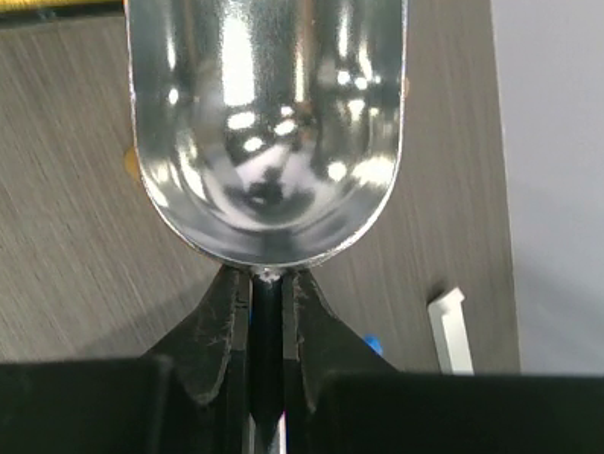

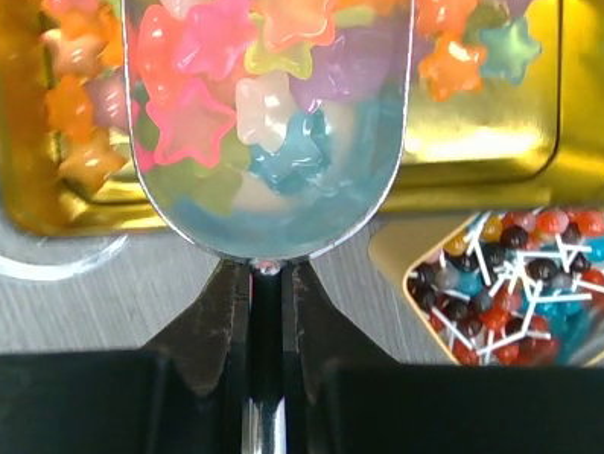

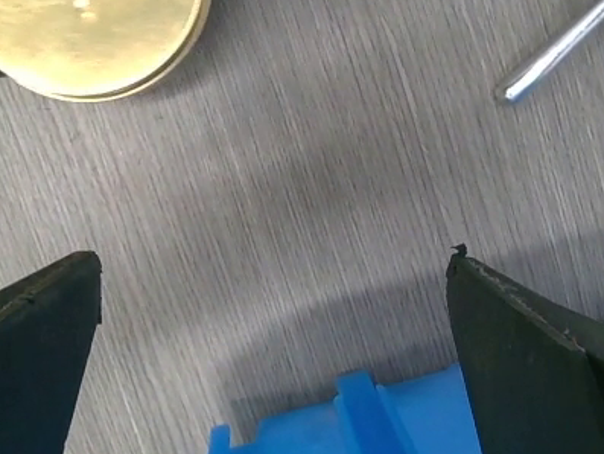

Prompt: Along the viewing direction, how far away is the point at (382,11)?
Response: approximately 25.9 cm

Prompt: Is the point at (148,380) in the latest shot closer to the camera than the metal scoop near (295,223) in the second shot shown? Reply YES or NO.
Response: NO

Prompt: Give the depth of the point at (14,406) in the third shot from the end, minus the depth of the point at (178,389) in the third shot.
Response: -24.8 cm

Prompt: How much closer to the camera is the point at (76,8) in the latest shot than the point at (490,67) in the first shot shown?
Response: 40.2 cm

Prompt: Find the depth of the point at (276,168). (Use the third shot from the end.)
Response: approximately 12.0 cm

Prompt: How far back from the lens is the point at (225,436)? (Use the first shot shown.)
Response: approximately 7.9 cm

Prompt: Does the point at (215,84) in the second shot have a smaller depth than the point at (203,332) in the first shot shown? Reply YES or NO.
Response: NO

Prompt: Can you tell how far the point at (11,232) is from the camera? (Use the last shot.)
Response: approximately 26.2 cm

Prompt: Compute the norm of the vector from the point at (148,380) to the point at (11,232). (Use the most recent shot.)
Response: approximately 9.2 cm

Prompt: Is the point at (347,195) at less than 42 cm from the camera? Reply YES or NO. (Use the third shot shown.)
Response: YES

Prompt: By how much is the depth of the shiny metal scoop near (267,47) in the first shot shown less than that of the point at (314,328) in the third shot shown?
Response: 16.5 cm

